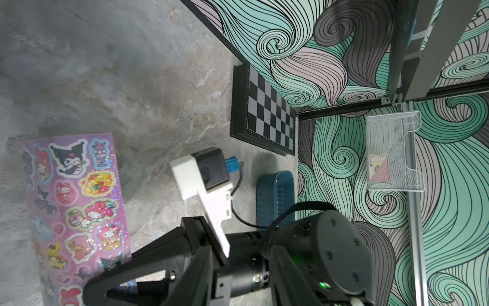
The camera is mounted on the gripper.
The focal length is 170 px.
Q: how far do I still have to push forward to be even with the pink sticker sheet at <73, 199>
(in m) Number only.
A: 0.035
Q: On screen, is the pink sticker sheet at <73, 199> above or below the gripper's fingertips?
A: above
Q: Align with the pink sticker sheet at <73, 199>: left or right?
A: left
